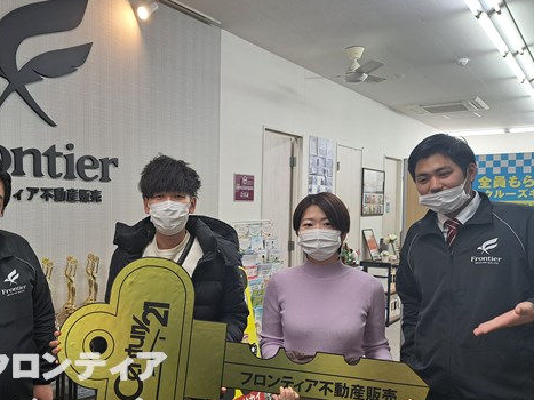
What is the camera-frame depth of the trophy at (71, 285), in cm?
285.2
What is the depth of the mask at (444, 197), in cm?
149.0
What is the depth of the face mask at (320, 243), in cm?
166.0
